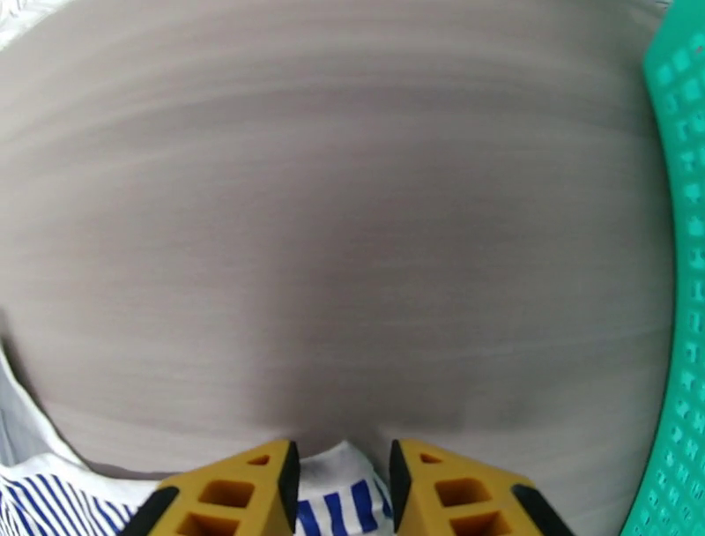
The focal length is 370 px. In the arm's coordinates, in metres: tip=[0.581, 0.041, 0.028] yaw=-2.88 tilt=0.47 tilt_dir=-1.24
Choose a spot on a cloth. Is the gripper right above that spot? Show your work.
Cloth: at (334, 487)
Going straight down, the gripper lands at: (360, 438)
Error right in the picture ≈ -0.008 m
Error up in the picture ≈ -0.019 m
Picture right, in the arm's axes = (cos(yaw), sin(yaw)) = (cos(-2.88), sin(-2.88)) = (-0.966, -0.259)
Picture up, in the arm's axes = (-sin(yaw), cos(yaw)) = (0.259, -0.966)
Move = error right × picture right + error up × picture up = -0.008 × (-0.966, -0.259) + (-0.019) × (0.259, -0.966) = (0.003, 0.020) m
Target = tip + move = (0.581, 0.041) + (0.003, 0.020) = (0.584, 0.061) m
Length of the move = √(0.003² + 0.020²) = 0.02022 m
Lined up (within 0.02 m)? 0.02022 ≥ 0.02, so no
